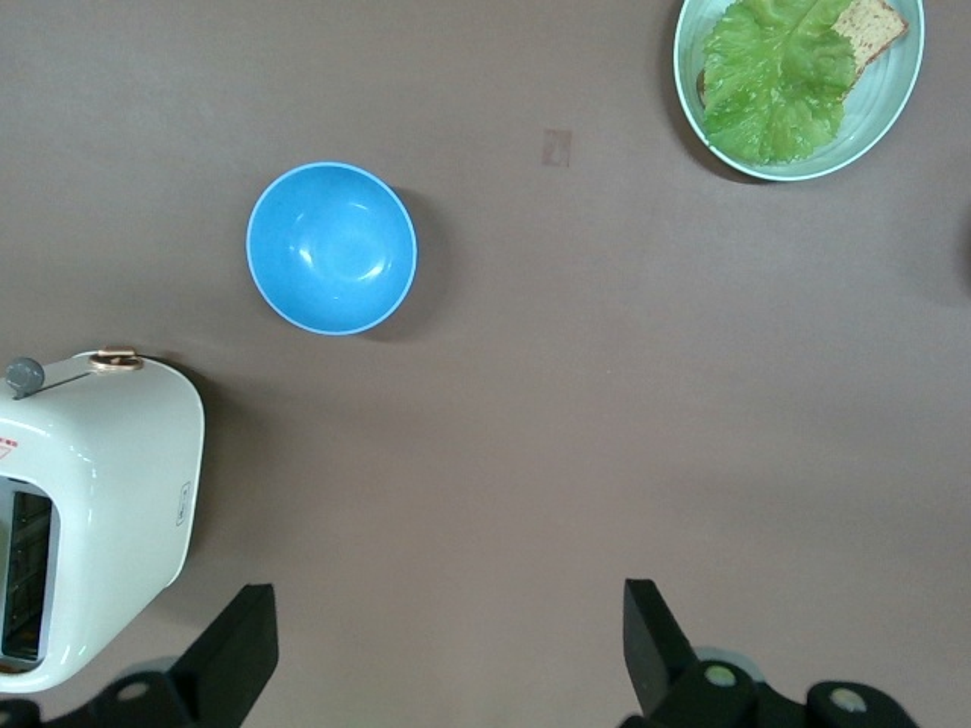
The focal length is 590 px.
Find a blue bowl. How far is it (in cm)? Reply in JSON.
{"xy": [331, 249], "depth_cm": 51.2}
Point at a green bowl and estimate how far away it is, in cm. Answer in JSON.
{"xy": [877, 97], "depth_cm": 48.4}
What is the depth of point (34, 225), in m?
0.51
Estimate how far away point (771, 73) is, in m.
0.46
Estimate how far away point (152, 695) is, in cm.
10.1
